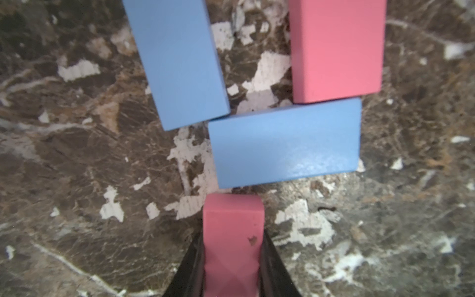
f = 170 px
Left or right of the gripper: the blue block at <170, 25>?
left
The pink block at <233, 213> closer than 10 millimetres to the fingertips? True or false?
false
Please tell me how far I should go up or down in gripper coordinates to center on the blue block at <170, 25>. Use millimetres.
up by 98 millimetres
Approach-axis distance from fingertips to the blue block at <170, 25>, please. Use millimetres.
8 millimetres
